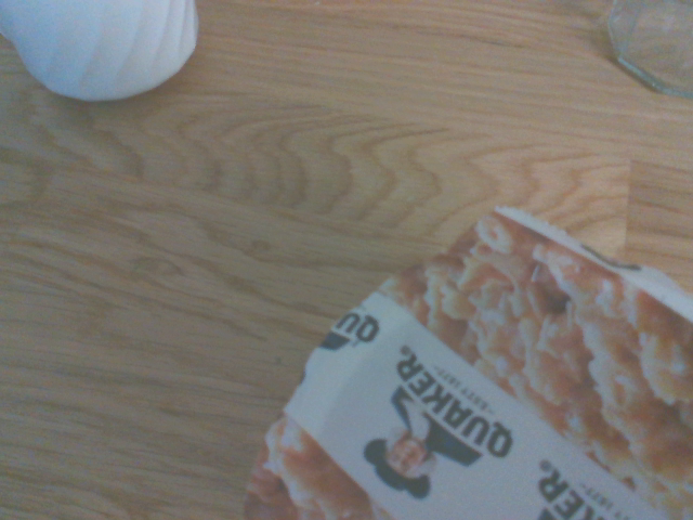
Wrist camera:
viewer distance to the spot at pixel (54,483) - 0.200 m
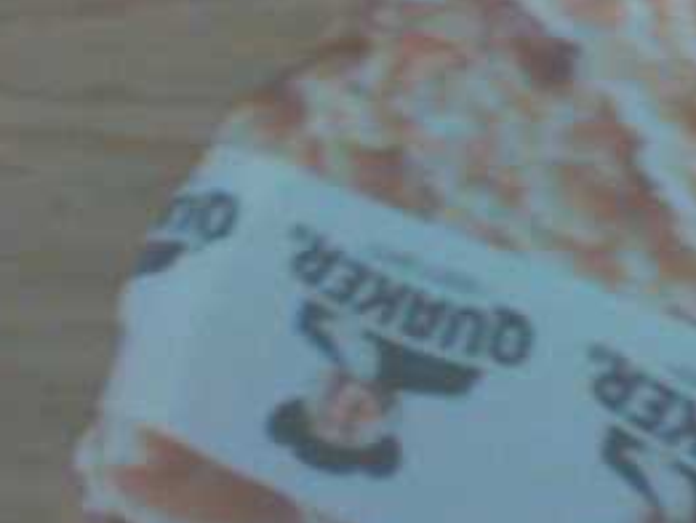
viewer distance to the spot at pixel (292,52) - 0.274 m
